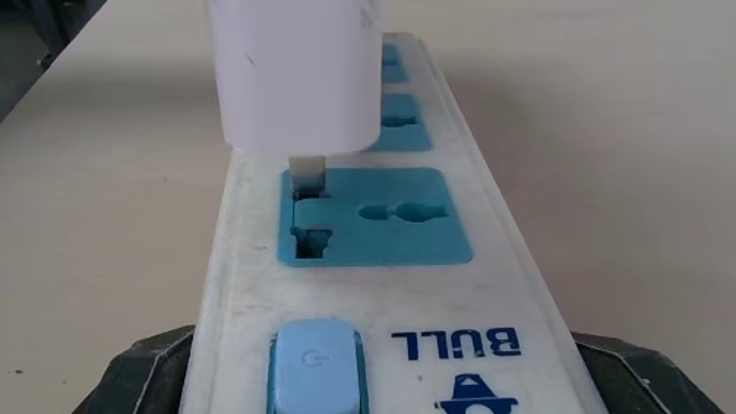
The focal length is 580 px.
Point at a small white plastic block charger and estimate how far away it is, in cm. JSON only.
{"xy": [293, 50], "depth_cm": 7.2}
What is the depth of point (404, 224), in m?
0.098
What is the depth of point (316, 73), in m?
0.075
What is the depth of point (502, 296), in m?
0.083
